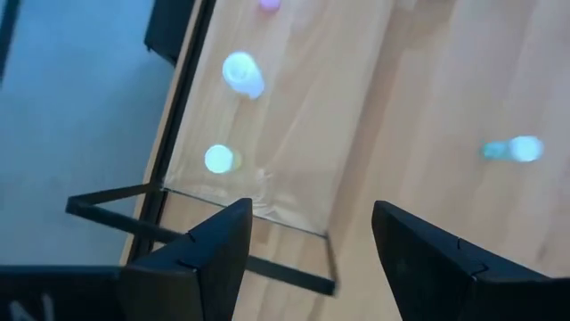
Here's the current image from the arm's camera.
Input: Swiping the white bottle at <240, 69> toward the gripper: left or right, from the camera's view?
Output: right
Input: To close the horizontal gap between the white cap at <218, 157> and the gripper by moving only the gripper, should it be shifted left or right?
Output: left
